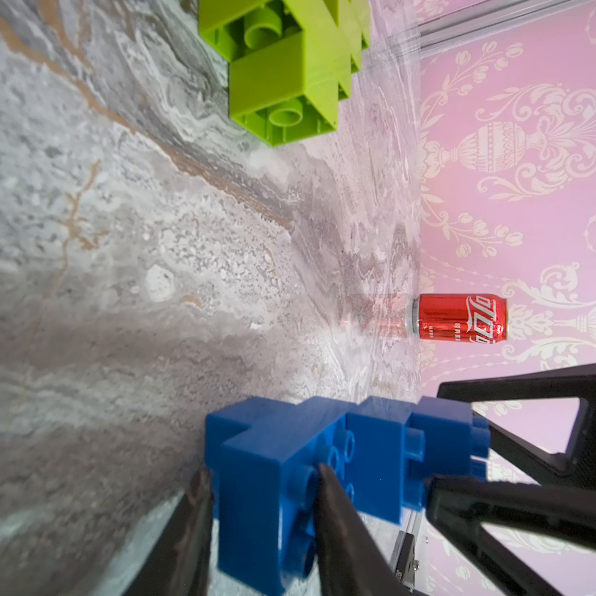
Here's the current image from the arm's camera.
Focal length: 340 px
If a horizontal line sweeps down the photo from its top edge, which would it touch first, the lime-green lego assembly at (292, 46) or the stepped blue lego assembly at (385, 443)? Format: JSON Answer: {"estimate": "the lime-green lego assembly"}
Would it be a mistake to describe the lime-green lego assembly at (292, 46) as being to the right of the stepped blue lego assembly at (385, 443) in this photo? Format: JSON Answer: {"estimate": "yes"}
If this photo were rotated 180 degrees, which side of the lime-green lego assembly at (292, 46) would the stepped blue lego assembly at (385, 443) be on: right or left? Format: JSON Answer: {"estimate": "left"}
